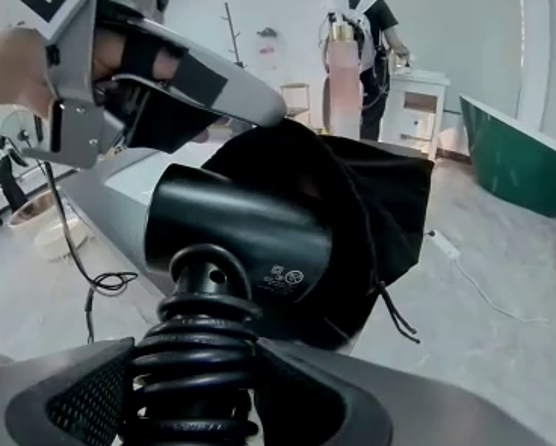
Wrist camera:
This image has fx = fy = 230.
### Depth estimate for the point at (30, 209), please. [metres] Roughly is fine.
1.19 m

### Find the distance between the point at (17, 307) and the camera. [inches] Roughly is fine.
33 in

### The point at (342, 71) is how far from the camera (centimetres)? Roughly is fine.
35 cm

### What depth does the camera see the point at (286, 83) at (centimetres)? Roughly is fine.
277 cm

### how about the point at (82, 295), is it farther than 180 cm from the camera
no

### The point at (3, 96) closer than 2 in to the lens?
no

